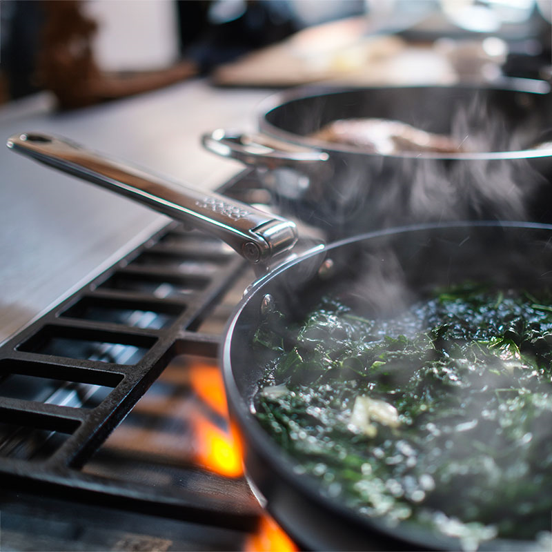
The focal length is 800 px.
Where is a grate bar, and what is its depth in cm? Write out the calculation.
Position in the image: (67, 368)
Opposite edges: (0, 360), (132, 374)
Size in pixels = √((132 − 0)² + (374 − 360)²) = 133 px
True size ≈ 7.3 cm
Distance = focal length × true size ÷ size in pixels = 800 × 7.3 ÷ 133 = 43.9 cm
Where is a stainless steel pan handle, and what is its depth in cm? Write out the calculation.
Position in the image: (167, 196)
Opposite edges: (12, 136), (291, 246)
Size in pixels = √((291 − 12)² + (246 − 136)²) = 300 px
True size ≈ 17.1 cm
Distance = focal length × true size ÷ size in pixels = 800 × 17.1 ÷ 300 = 45.6 cm
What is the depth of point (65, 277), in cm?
58.0
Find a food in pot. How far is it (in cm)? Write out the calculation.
Position in the image: (387, 137)
Opposite edges: (312, 133), (464, 145)
Size in pixels = √((464 − 312)² + (145 − 133)²) = 152 px
True size ≈ 13.4 cm
Distance = focal length × true size ÷ size in pixels = 800 × 13.4 ÷ 152 = 70.5 cm
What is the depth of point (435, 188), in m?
0.504
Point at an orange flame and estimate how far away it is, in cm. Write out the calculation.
Position in the image: (208, 432)
Opposite edges: (201, 361), (225, 476)
Size in pixels = √((225 − 201)² + (476 − 361)²) = 117 px
True size ≈ 6.4 cm
Distance = focal length × true size ÷ size in pixels = 800 × 6.4 ÷ 117 = 43.8 cm
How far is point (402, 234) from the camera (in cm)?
47.5
